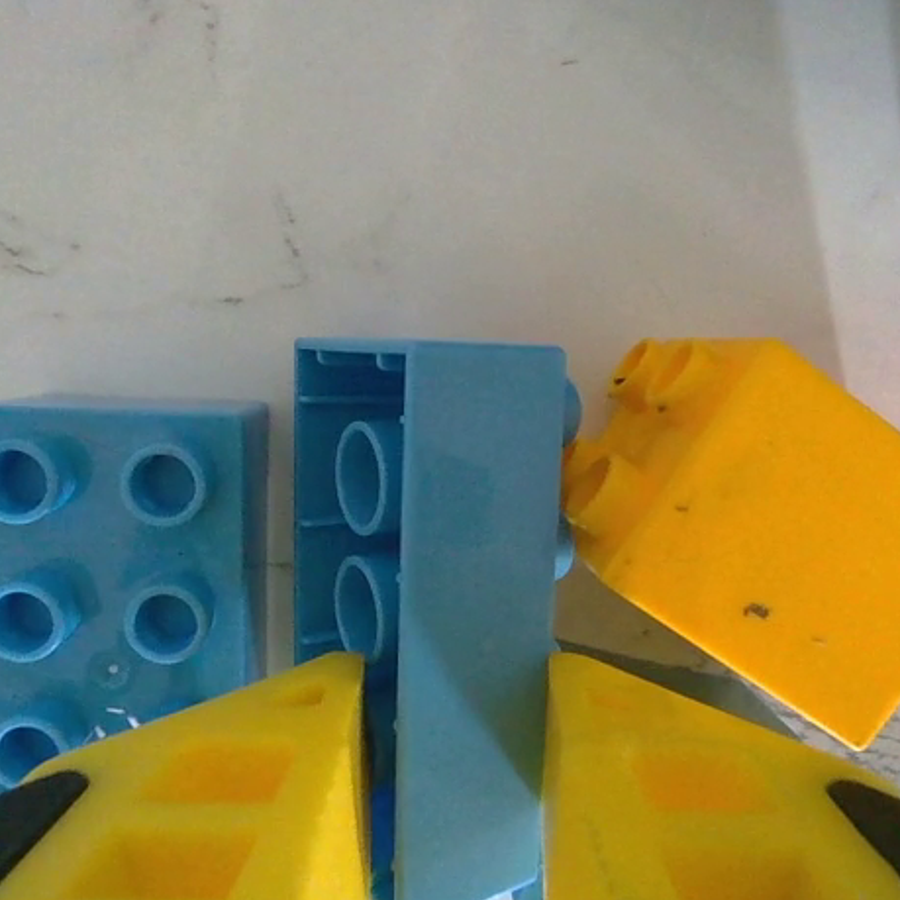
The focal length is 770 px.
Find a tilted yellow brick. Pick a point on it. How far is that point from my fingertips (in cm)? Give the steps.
Where the fingertips would meet: pixel (456, 698), depth ~ 9.5 cm
Tilted yellow brick: pixel (785, 532), depth ~ 8.3 cm
Forward = object depth - fingertip depth = 8.3 - 9.5 = -1.2 cm
Right of the fingertips ~ 3.5 cm
Down from the fingertips ~ -2.2 cm
Distance = sqrt(forward**2 + right**2 + down**2) = sqrt((-1.2)**2 + 3.5**2 + (-2.2)**2) = 4.3 cm
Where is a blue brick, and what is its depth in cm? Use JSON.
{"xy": [451, 640], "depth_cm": 8.2}
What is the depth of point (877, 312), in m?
0.112
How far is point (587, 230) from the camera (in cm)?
10.7
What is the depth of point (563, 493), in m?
0.092
